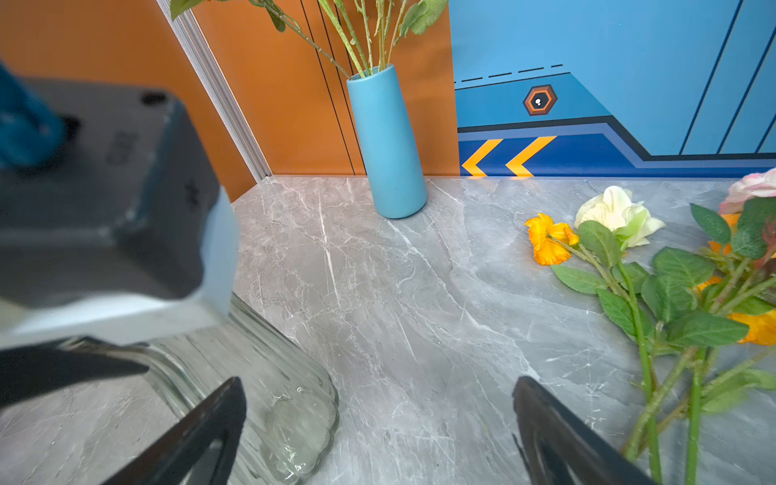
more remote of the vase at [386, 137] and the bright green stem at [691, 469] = the vase
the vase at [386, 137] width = 3 inches
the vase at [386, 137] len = 8 inches
